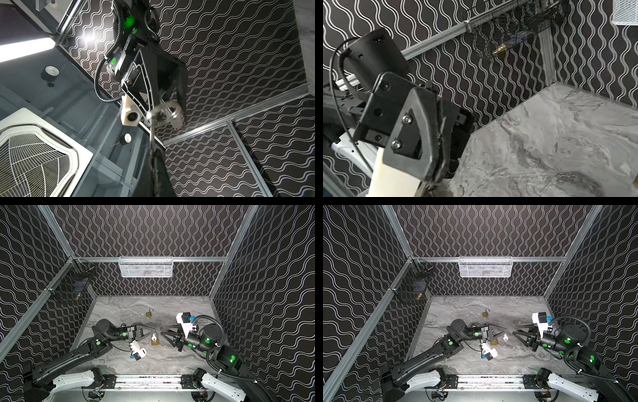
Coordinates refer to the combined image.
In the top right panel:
State how much farther from the camera pixel (484, 74) is than pixel (493, 177). Tell me briefly.
Around 0.231 m, I think.
Between pixel (493, 177) and pixel (362, 191), what's the distance? Tell me briefly.
Around 0.528 m.
the depth at pixel (425, 62)? Tell me briefly.
0.732 m or so.
Using depth, how far is pixel (484, 74) from pixel (425, 62)? Tell me briefly.
0.256 m or so.
In terms of depth, which comes first from the camera: pixel (553, 179) or pixel (362, 191)? Answer in a sentence.
Pixel (553, 179) is in front.
need distance pixel (339, 12) to pixel (553, 179)
Tell me briefly.
Just about 0.762 m.
closer to camera: pixel (339, 12) or pixel (452, 3)? Answer in a sentence.
It's pixel (339, 12).
